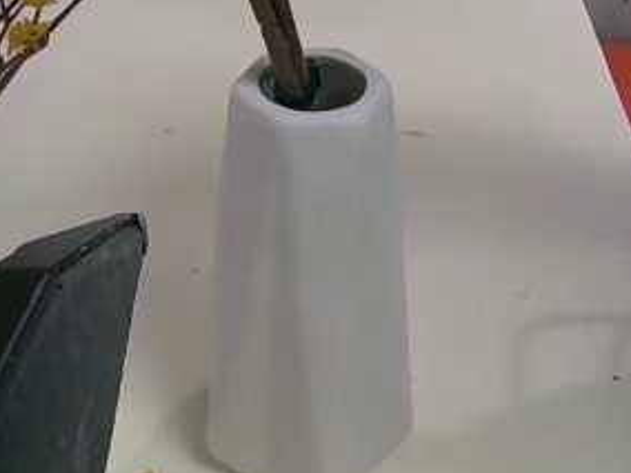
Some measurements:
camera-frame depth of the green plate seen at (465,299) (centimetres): can't see any green plate
